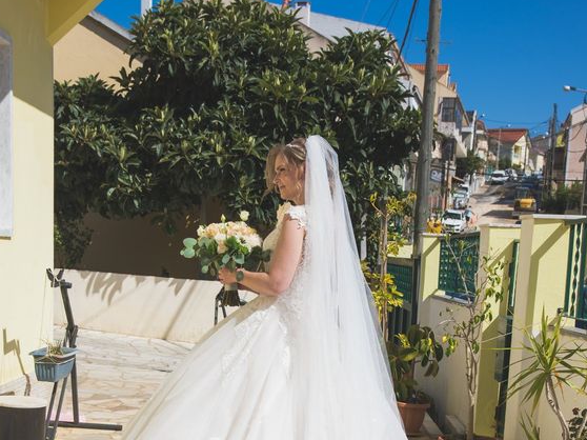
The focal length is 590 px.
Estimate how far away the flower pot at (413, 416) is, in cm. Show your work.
Opposite edges: (412, 402), (412, 436)
True size ≈ 28.5 cm
Size in the image = 436 − 402 = 34 px
Depth = focal length × true size / size in the image = 590 × 28.5 / 34 = 494.6 cm
